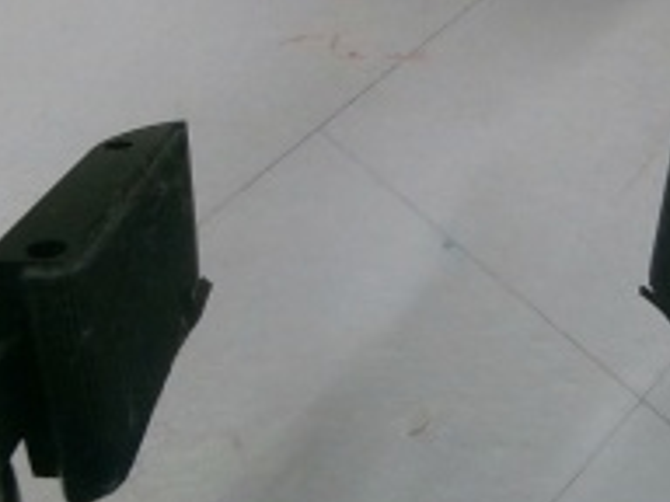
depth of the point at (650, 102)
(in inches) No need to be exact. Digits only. 7
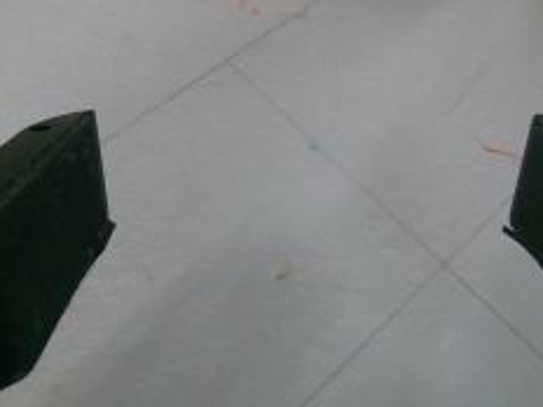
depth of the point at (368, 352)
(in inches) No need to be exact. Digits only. 5
